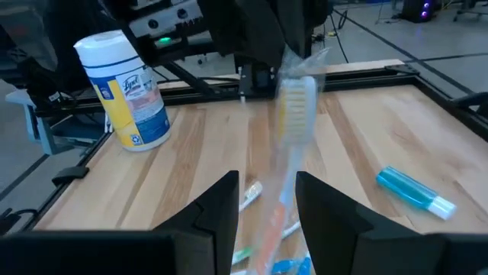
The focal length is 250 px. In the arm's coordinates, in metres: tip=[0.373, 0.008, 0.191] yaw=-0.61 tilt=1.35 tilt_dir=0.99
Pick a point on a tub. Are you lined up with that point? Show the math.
Tub: at (125, 91)
Spot straight below the gripper: below the image
Error right in the image ≈ -0.226 m
Error up in the image ≈ 0.320 m
Image right, in the arm's axes = (cos(yaw), sin(yaw)) = (cos(-0.61), sin(-0.61)) = (0.820, -0.573)
Image up, in the arm's axes = (-sin(yaw), cos(yaw)) = (0.573, 0.820)
Move = error right · image right + error up · image up = -0.226 · (0.820, -0.573) + 0.320 · (0.573, 0.820) = (-0.002, 0.392) m
Target = tip + move = (0.373, 0.008) + (-0.002, 0.392) = (0.371, 0.400) m
Distance to move = √((-0.002)² + 0.392²) = 0.392 m
Lined up (within 0.02 m)? 0.392 ≥ 0.02, so no
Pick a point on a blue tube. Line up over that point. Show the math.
Blue tube: at (415, 193)
Spot straight below the gripper: below the image
Error right in the image ≈ 0.194 m
Error up in the image ≈ 0.149 m
Image right, in the arm's axes = (cos(yaw), sin(yaw)) = (cos(-0.61), sin(-0.61)) = (0.820, -0.573)
Image up, in the arm's axes = (-sin(yaw), cos(yaw)) = (0.573, 0.820)
Move = error right · image right + error up · image up = 0.194 · (0.820, -0.573) + 0.149 · (0.573, 0.820) = (0.244, 0.011) m
Target = tip + move = (0.373, 0.008) + (0.244, 0.011) = (0.617, 0.019) m
Distance to move = √(0.244² + 0.011²) = 0.244 m
Already lined up (within 0.02 m)? 0.244 ≥ 0.02, so no
